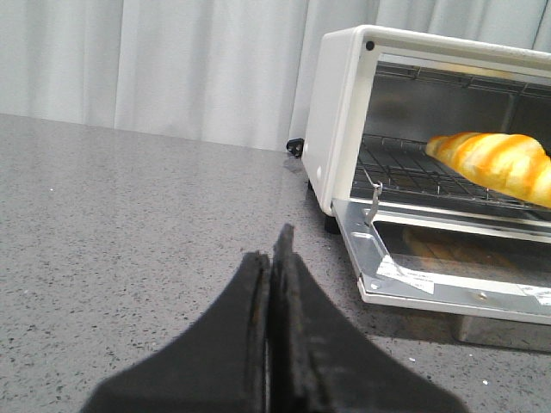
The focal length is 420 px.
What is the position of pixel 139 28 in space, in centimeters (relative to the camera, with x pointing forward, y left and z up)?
(70.8, 22.7, 26.4)

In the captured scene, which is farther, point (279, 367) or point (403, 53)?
point (403, 53)

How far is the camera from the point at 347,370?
0.212 ft

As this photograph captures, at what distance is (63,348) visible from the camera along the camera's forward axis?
0.233 m

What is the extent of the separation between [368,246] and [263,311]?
0.244m

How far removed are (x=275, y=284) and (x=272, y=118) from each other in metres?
0.676

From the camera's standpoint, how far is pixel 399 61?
36.8 cm

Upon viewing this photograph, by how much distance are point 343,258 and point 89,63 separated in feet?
1.875

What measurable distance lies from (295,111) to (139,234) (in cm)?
45.8

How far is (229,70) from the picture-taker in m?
0.741

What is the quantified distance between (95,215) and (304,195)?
0.260 m

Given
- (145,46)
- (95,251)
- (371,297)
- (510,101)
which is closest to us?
(371,297)

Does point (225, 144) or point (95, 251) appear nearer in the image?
point (95, 251)

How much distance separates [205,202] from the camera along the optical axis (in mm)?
478

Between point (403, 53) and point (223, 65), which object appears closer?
point (403, 53)

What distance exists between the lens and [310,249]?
396 mm

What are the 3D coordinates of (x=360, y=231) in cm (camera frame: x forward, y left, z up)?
(35.3, -7.0, -3.7)

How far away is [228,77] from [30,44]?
1.084 ft

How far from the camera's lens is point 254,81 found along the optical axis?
0.749 metres

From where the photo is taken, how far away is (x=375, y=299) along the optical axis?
0.272 m

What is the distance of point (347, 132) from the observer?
0.390m

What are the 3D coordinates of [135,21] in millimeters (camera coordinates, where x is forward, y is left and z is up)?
(704, 233, 274)

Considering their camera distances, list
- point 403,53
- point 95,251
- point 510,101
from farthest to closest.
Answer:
point 510,101
point 403,53
point 95,251
